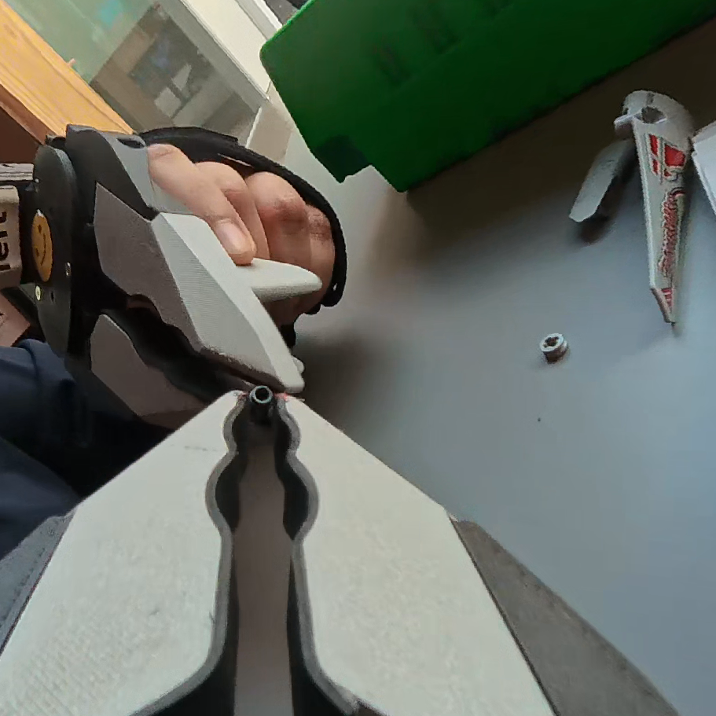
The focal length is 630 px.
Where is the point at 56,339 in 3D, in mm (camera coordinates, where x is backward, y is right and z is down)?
(-234, -118, -7)

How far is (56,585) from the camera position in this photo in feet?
0.24

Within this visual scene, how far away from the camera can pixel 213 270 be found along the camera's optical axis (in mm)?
164

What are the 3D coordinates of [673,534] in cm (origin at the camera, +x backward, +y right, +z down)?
(-15.6, 7.2, 4.3)

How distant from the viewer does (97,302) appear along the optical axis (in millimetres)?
220

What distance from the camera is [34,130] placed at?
85.3 centimetres

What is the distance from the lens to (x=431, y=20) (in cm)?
28.6

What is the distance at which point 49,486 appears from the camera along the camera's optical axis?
42.5 cm

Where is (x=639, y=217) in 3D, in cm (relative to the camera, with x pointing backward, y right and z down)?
(-23.6, 8.9, -4.3)

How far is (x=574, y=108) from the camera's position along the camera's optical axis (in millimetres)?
308

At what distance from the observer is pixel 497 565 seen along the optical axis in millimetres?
88

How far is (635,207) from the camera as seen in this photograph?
0.24 meters
